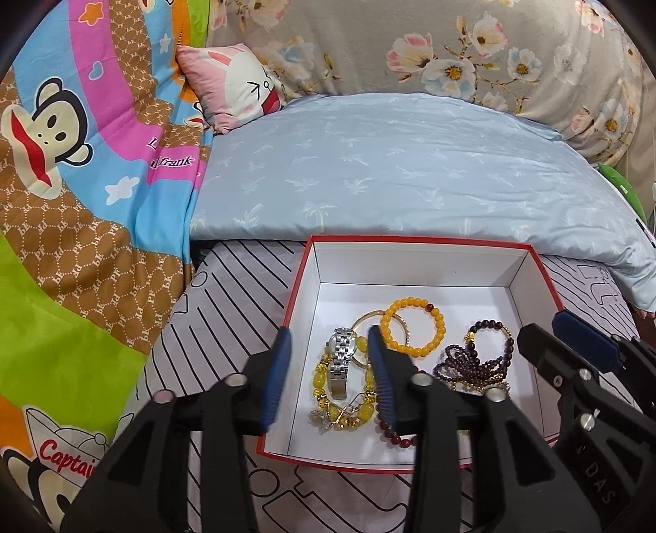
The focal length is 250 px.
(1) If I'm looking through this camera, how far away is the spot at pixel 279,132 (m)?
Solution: 0.554
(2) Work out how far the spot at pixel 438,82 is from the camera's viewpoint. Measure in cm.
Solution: 71.1
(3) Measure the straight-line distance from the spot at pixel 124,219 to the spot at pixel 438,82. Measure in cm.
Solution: 105.7
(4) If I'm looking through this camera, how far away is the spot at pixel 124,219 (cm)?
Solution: 26.2
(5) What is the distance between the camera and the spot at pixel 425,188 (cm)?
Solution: 32.8
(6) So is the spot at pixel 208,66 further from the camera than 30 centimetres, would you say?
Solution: Yes
